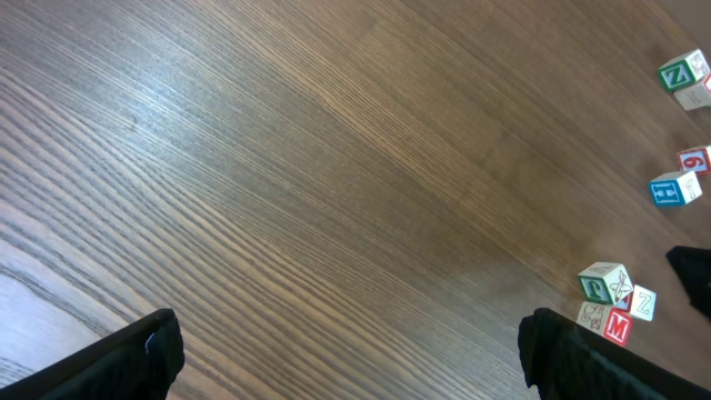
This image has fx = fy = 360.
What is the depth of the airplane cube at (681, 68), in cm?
41.8
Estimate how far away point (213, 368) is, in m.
0.265
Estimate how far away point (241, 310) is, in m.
0.274
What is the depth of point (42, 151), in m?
0.246
